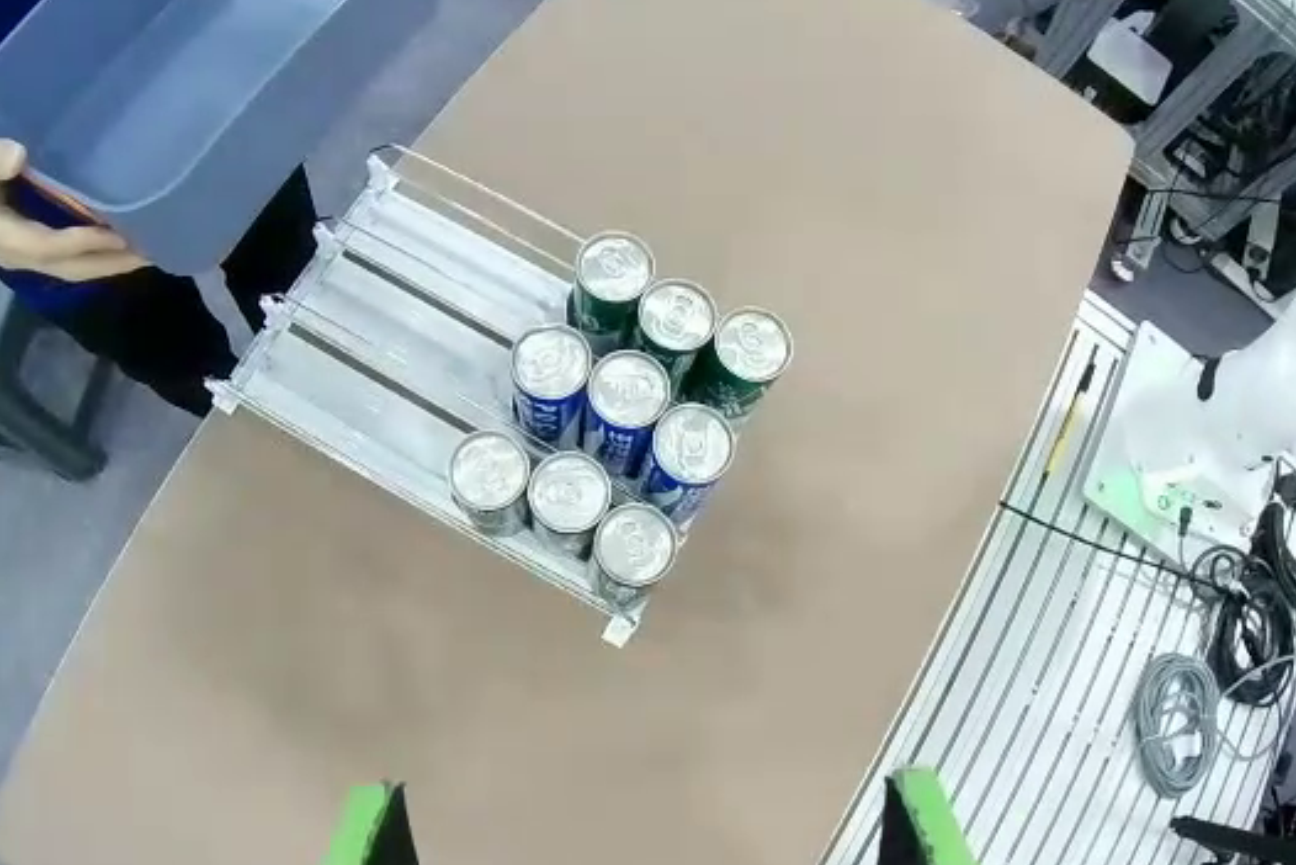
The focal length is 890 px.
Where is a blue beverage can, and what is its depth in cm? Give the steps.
Pixel: (627, 393)
Opposite edges: (586, 398), (652, 425)
Size in the image = √((652 - 586)² + (425 - 398)²) = 71 px
True size ≈ 4.4 cm
Depth = focal length · true size / size in the image = 890 · 4.4 / 71 = 55.2 cm
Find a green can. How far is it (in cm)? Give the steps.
Pixel: (747, 356)
Opposite edges: (710, 343), (769, 383)
Size in the image = √((769 - 710)² + (383 - 343)²) = 71 px
True size ≈ 4.6 cm
Depth = focal length · true size / size in the image = 890 · 4.6 / 71 = 57.7 cm
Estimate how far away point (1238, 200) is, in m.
1.62
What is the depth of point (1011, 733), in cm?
81.6
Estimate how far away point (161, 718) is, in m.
0.61
